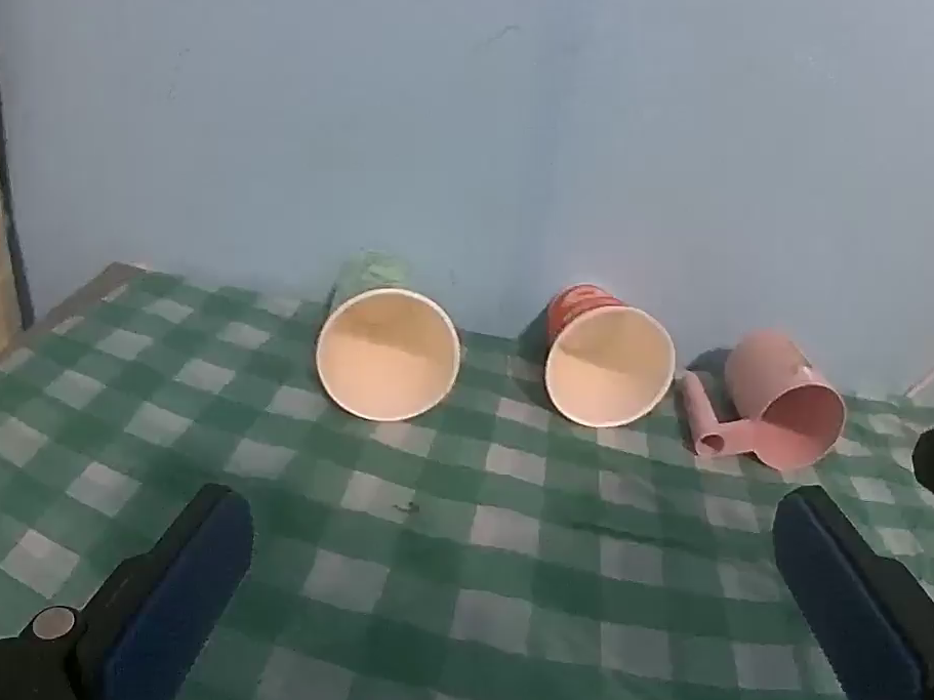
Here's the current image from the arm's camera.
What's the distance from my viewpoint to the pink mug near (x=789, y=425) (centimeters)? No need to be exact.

45 cm

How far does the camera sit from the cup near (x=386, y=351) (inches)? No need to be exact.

16 in

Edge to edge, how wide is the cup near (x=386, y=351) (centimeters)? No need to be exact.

9 cm

